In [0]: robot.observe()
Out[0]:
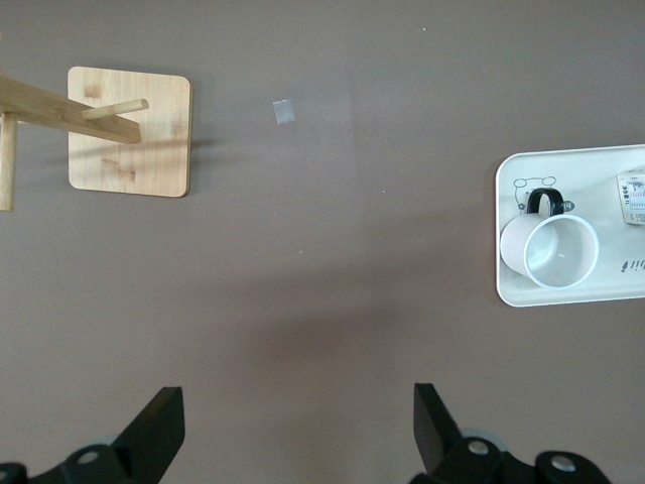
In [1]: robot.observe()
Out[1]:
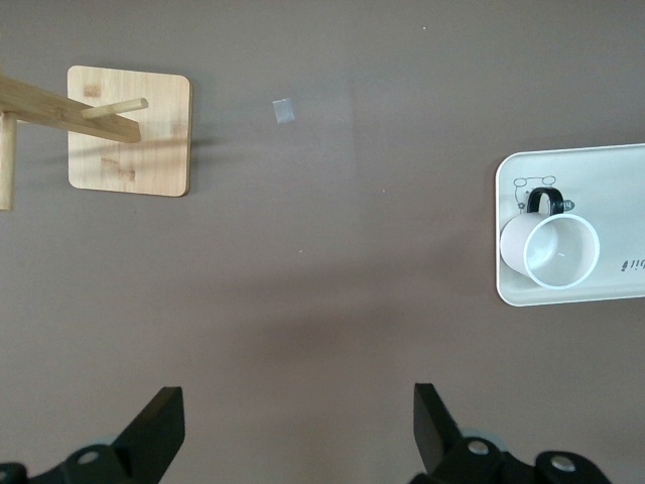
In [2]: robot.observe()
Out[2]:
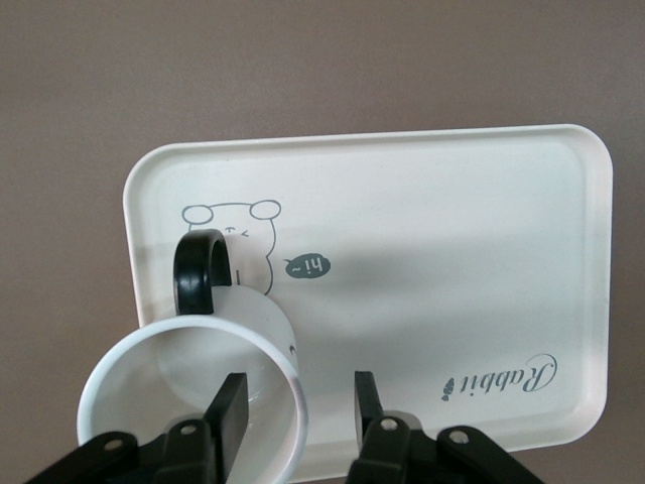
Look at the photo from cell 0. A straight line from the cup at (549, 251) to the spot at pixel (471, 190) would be 15 cm long.
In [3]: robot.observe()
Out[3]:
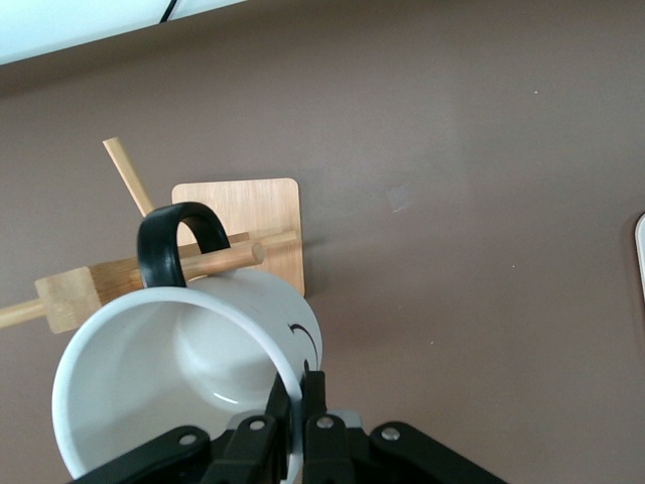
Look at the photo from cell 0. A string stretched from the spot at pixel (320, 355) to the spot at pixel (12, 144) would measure 44 cm.
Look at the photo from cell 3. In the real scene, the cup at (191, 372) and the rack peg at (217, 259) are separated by 7 cm, point to point.
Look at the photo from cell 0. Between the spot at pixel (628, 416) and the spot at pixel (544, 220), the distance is 38 cm.
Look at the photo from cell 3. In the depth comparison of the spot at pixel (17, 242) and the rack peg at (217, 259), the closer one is the rack peg at (217, 259).
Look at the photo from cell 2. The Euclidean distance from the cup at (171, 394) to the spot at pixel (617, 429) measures 32 cm.
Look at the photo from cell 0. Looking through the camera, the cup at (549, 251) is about 56 cm away.
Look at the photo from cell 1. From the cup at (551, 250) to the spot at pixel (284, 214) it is 39 cm.
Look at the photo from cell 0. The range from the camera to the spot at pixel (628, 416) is 60 cm.
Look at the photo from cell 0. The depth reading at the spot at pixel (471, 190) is 55 cm.
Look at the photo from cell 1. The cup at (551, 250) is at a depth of 56 cm.
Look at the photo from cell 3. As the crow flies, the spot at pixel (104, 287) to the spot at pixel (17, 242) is 45 cm.
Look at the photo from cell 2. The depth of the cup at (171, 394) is 24 cm.
